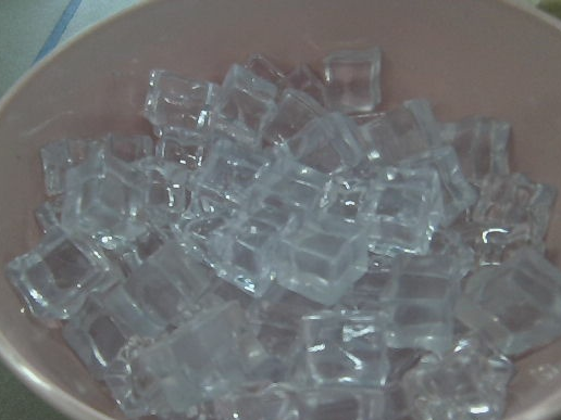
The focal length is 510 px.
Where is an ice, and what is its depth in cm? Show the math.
Location: (352, 71)
Edges: (352, 50), (352, 112)
Size in pixels = 112 - 50 = 62 px
Actual size: about 2.6 cm
Depth = focal length * actual size / size in pixels = 510 * 2.6 / 62 = 21.4 cm
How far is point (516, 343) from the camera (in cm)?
14.9
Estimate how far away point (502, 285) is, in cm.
15.2
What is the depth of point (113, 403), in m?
0.147
